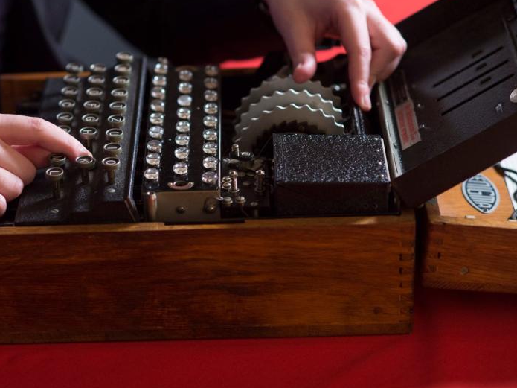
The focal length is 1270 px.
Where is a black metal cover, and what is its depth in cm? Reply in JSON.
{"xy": [329, 175], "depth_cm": 90.5}
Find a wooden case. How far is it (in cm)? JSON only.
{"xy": [186, 275], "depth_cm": 91.5}
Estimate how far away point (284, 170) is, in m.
0.91
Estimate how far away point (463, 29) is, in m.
1.06
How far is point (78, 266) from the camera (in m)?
0.91
